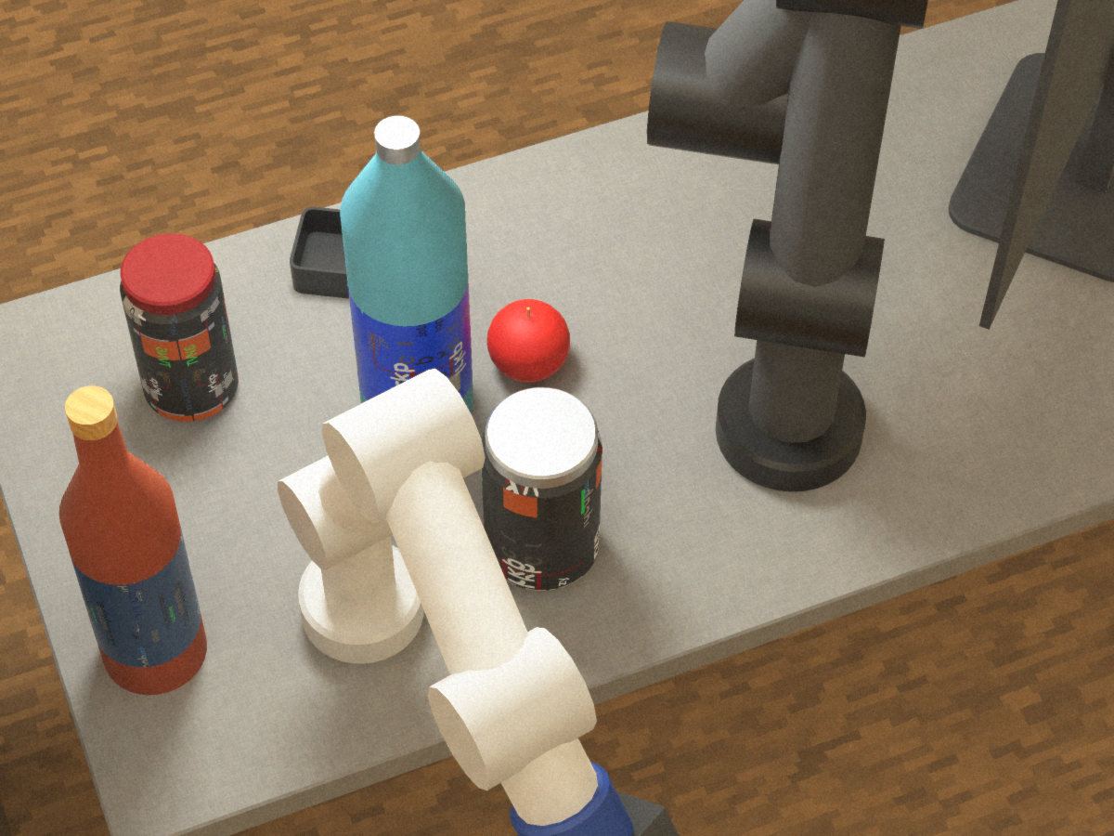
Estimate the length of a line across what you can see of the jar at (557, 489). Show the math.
Actual size ≈ 8.3 cm
Edges: (482, 489), (600, 489)
Size in the image = 600 − 482 = 118 px
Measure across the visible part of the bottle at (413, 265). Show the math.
Actual size ≈ 8.6 cm
Edges: (346, 269), (467, 263)
Size in the image = √((467 − 346)² + (269 − 263)²) = 121 px
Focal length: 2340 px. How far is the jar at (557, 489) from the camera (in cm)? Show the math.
Distance from the camera = focal length × actual size ÷ size in the image = 2340 × 8.3 ÷ 118 = 164.6 cm
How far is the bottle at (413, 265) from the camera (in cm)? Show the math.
Distance from the camera = focal length × actual size ÷ size in the image = 2340 × 8.6 ÷ 121 = 166.3 cm
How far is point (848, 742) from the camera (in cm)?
233.6
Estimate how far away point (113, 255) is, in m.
2.702
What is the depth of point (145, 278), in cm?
171.5
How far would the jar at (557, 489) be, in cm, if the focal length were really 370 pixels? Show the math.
Distance from the camera = focal length × actual size ÷ size in the image = 370 × 8.3 ÷ 118 = 26.0 cm
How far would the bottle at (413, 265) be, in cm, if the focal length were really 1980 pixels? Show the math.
Distance from the camera = focal length × actual size ÷ size in the image = 1980 × 8.6 ÷ 121 = 140.7 cm
